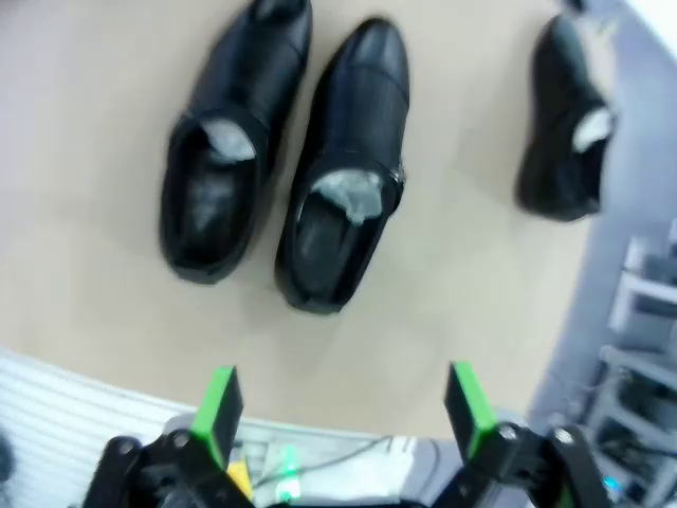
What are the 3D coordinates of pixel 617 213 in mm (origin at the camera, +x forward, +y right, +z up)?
(1578, 1411, 248)

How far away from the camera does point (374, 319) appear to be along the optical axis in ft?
1.245

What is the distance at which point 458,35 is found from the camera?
34.9 cm

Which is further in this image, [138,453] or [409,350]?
[409,350]

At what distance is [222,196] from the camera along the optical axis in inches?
9.96

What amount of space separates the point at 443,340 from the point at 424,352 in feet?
0.083

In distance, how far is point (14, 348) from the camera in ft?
0.974

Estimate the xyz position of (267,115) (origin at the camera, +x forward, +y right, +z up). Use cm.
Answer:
(25.9, -5.1, 10.5)

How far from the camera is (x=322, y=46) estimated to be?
0.323 metres

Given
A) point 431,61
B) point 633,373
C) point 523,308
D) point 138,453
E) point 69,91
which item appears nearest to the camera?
point 138,453

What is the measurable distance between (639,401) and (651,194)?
115.1 cm

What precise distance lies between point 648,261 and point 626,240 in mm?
297

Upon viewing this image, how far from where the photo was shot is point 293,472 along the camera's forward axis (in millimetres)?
518

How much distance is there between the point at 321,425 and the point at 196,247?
9.63 inches

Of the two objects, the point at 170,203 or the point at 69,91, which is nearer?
the point at 170,203

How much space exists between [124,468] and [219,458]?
30 millimetres

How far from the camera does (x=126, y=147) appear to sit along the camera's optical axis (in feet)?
0.983

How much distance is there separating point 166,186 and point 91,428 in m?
0.451

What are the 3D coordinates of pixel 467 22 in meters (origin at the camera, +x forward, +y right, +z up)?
(0.349, 0.141, 0.263)

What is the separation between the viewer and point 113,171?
300 mm

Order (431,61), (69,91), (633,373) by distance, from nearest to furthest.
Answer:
(69,91) < (431,61) < (633,373)

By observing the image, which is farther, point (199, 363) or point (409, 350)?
point (409, 350)

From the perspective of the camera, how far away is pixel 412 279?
1.251 feet
